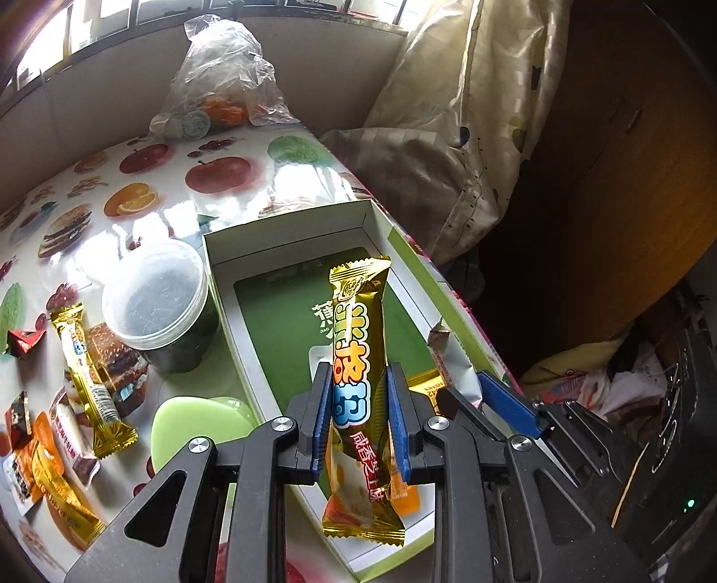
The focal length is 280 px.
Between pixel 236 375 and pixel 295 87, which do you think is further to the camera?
pixel 295 87

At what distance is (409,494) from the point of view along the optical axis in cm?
14.0

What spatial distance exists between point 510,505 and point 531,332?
0.903 m

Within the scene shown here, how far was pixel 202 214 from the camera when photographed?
0.233m

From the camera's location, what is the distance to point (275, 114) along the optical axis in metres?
0.307

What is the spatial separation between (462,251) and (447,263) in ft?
0.352

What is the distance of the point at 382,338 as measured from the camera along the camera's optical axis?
0.120 m

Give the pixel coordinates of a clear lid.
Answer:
(157, 296)

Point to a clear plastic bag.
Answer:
[220,76]

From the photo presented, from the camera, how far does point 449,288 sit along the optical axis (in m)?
0.250

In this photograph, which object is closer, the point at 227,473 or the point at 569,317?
the point at 227,473

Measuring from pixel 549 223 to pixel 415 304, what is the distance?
0.703 m

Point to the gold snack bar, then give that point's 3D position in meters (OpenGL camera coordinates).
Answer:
(356, 359), at (0.000, -0.023, -0.110)

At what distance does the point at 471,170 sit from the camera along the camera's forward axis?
46.8 centimetres

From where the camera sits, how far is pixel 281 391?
0.540 feet

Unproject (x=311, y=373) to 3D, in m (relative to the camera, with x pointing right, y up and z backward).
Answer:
(-0.029, -0.047, -0.173)

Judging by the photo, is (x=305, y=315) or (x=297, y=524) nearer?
(x=297, y=524)

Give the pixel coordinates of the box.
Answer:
[287,233]

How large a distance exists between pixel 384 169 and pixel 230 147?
30.7 cm

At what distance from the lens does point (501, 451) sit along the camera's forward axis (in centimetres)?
6.6

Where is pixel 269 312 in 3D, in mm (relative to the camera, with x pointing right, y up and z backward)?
(-62, -8, -192)

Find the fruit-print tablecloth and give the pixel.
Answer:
(148, 189)
